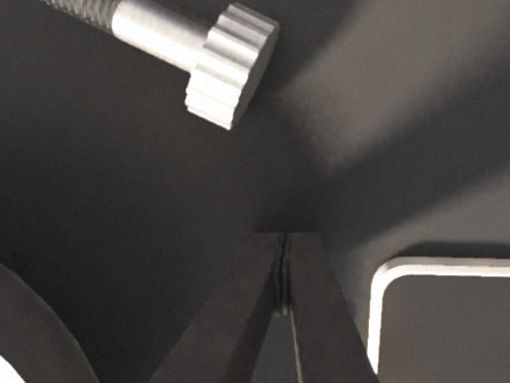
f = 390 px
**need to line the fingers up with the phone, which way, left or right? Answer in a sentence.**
The phone lies to the gripper's right.

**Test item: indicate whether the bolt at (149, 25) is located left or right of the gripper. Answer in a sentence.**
The bolt at (149, 25) is positioned to the gripper's left.

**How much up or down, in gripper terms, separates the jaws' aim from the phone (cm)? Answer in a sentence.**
Relative to where the jaws point in the wrist view, the phone is 3 cm down.

